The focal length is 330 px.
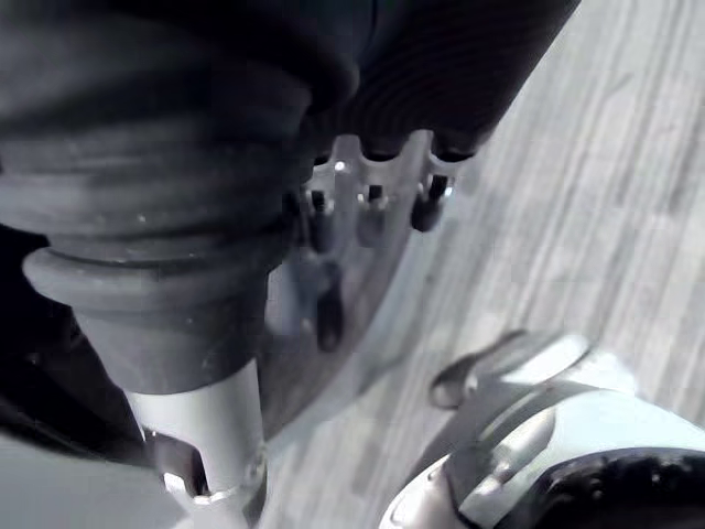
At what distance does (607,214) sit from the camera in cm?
53.7

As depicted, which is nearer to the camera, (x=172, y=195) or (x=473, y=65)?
(x=172, y=195)

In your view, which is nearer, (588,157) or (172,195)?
(172,195)

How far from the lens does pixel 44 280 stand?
0.052 meters

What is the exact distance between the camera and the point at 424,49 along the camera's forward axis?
0.067 metres

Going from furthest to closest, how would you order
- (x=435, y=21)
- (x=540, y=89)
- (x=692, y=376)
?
(x=540, y=89), (x=692, y=376), (x=435, y=21)

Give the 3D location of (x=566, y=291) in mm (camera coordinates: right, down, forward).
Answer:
(362, 23, 540)

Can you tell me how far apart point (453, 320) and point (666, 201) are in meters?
0.375

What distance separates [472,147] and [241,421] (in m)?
0.110

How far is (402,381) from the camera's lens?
599 mm

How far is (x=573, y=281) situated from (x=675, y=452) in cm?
45.0

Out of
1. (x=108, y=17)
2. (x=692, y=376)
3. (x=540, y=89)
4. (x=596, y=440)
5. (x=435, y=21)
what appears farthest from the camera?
(x=540, y=89)

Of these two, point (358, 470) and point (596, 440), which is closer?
point (596, 440)

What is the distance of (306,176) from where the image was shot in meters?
0.076

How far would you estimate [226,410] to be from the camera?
69mm

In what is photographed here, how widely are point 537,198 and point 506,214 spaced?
54 mm

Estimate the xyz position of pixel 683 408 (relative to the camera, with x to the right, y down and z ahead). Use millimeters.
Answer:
(503, 194, 483)

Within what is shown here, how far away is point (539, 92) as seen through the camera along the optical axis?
58.5 centimetres

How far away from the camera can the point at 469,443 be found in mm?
189

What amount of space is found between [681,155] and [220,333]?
0.744 meters

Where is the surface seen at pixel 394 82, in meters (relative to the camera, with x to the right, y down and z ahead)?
(0.012, -0.044, 0.076)

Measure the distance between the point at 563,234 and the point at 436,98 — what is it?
1.902 ft

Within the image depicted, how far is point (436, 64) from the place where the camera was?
0.072 meters
